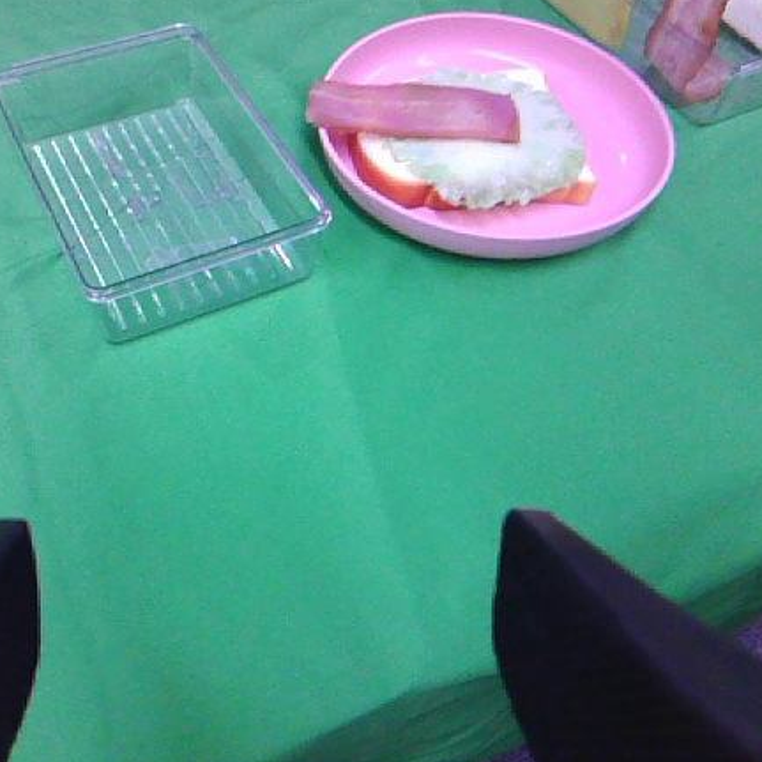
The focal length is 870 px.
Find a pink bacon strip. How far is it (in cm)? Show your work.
Location: (411, 110)
Endpoints: (308, 105), (517, 115)
Span in the image = √((517 - 308)² + (115 - 105)²) = 209 px
Real span ≈ 12.3 cm
Depth = focal length · real span / span in the image = 870 · 12.3 / 209 = 51.2 cm
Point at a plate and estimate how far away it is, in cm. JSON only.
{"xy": [623, 119], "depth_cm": 54.8}
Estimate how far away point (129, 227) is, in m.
0.50
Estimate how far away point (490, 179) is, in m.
0.50
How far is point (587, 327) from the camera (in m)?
0.47
